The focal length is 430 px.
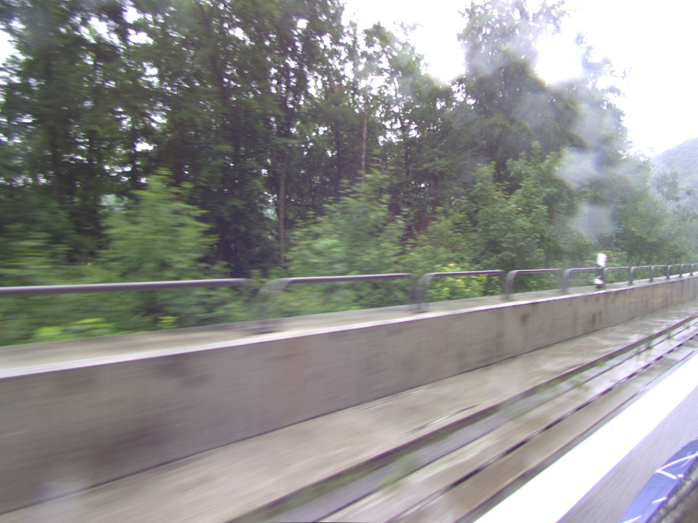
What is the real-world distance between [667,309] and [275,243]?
13.7 m

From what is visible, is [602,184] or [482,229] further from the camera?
[602,184]

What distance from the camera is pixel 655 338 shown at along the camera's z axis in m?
7.49

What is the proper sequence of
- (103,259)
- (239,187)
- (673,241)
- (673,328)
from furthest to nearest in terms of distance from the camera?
(673,241) → (239,187) → (673,328) → (103,259)

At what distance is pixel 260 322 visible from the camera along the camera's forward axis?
9.85m

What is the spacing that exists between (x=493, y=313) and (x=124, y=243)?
262 inches

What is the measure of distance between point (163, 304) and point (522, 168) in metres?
16.2

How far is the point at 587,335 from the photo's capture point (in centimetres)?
752

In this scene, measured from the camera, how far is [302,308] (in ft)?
27.7

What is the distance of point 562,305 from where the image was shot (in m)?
7.00

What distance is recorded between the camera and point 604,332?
25.8 feet

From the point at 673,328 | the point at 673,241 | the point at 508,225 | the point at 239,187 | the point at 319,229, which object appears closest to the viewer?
the point at 673,328

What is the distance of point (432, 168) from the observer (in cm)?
2618

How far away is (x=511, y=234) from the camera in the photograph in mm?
14906

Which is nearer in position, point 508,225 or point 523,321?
point 523,321

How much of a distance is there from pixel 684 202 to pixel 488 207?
1255 inches

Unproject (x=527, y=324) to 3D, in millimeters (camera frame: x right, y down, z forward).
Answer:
(2444, 829, 6125)

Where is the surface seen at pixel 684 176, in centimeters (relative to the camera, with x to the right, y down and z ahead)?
(2766, -678, 3756)

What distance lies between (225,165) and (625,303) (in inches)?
595

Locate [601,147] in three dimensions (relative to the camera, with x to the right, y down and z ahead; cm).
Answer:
(1928, -840, 3436)

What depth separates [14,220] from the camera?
1395cm

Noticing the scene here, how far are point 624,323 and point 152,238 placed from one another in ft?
31.8

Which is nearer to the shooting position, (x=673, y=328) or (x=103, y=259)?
(x=103, y=259)
